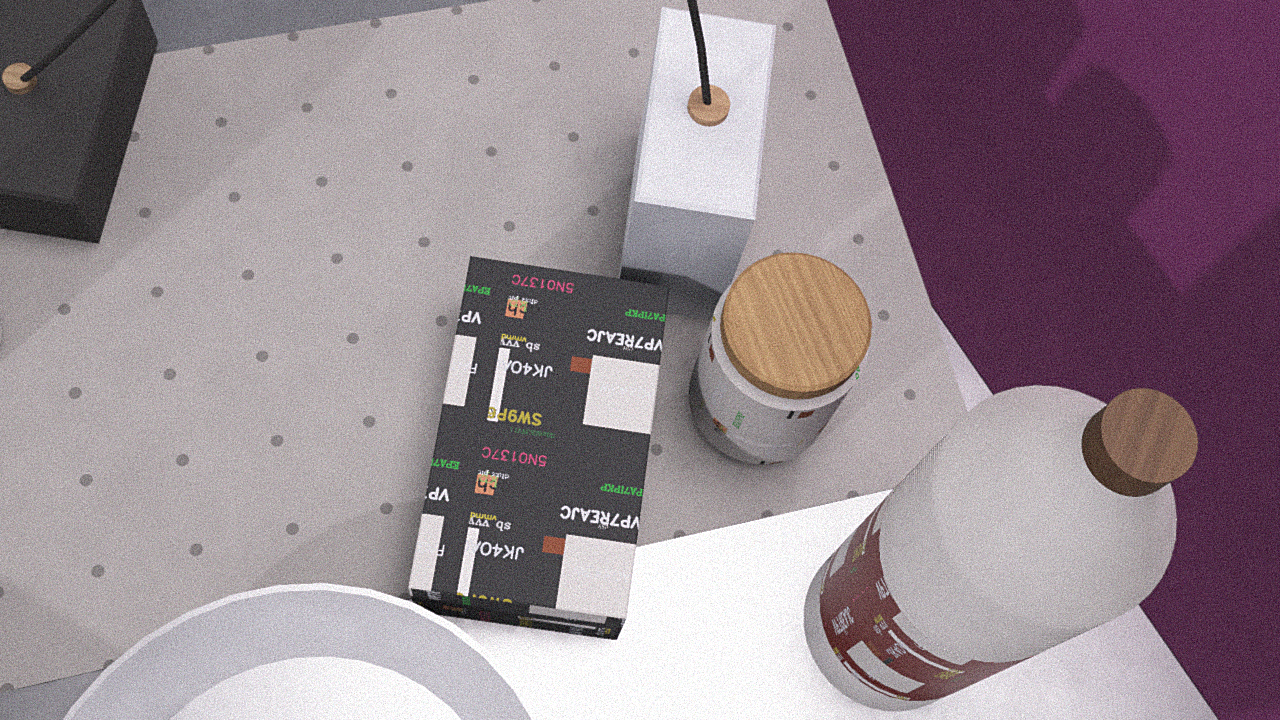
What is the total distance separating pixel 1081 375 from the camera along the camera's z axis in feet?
3.470

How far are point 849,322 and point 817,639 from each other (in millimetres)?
158

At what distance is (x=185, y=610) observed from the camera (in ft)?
2.268

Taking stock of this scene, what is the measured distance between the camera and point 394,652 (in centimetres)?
68.0

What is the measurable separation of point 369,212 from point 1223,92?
0.473 meters

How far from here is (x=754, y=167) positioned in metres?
0.662

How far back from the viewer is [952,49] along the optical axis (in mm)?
1008

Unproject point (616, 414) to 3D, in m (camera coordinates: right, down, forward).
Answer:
(-0.011, 0.026, 0.684)

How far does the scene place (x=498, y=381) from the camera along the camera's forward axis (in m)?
0.685

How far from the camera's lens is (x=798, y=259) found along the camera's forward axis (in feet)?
2.175

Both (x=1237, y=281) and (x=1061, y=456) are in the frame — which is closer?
(x=1061, y=456)

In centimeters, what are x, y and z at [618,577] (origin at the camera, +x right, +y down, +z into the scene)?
(-1.0, 10.0, 65.6)

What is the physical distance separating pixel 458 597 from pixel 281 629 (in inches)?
3.51

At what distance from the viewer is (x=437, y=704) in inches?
26.95

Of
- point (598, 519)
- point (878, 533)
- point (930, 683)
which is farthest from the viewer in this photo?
point (598, 519)

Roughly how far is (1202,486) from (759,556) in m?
0.415

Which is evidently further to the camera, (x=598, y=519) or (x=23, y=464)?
(x=23, y=464)
